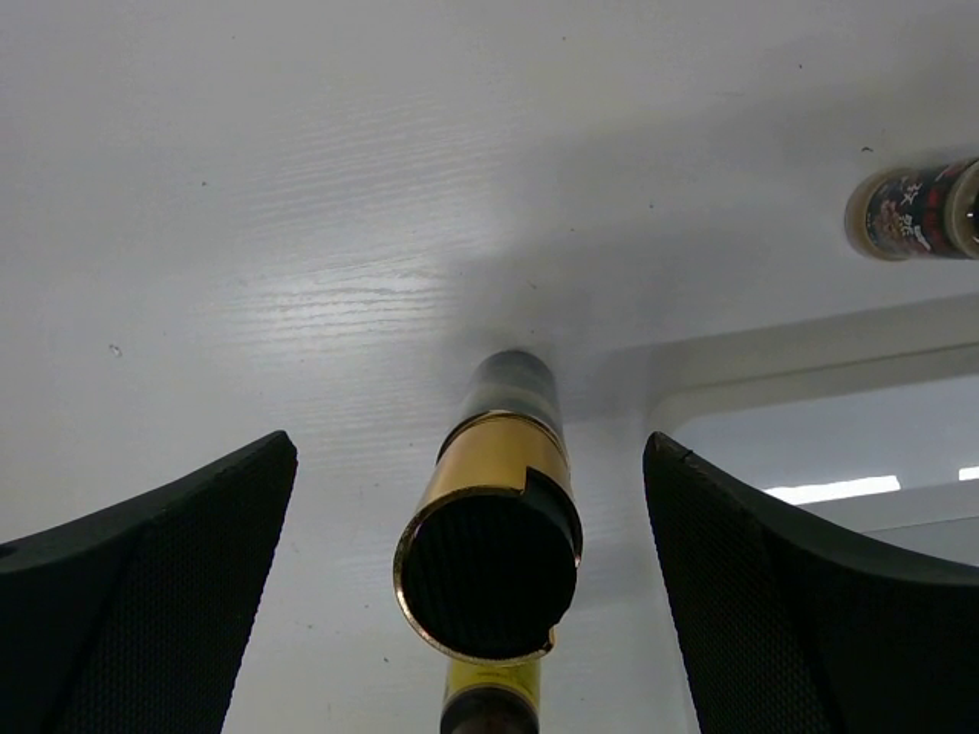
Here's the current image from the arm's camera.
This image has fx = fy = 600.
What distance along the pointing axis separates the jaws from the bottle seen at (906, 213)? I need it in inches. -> 4.4 in
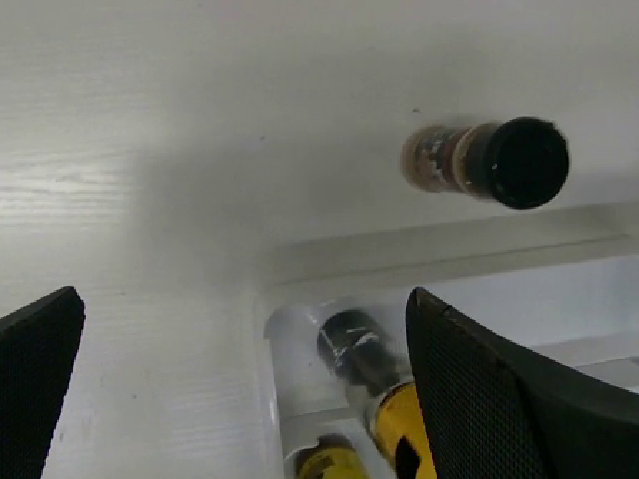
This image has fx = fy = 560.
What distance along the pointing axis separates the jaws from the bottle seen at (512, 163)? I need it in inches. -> 3.9 in
